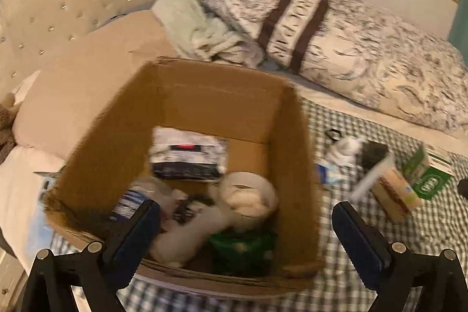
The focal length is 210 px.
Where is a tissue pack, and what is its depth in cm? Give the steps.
Position in the image: (187, 154)
Edges: (148, 152), (227, 158)
Apparent size = sqrt((227 - 148)^2 + (158 - 152)^2) = 79 px
Physical size: about 12.1 cm
Distance from the camera = focal length * physical size / apparent size = 210 * 12.1 / 79 = 32.2 cm
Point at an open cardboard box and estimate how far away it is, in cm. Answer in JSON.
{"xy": [289, 168], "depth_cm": 24.5}
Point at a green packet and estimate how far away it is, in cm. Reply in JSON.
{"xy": [242, 248], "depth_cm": 20.7}
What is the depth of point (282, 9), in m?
0.46
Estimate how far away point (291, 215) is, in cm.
20.2
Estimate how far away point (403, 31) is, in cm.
55.4
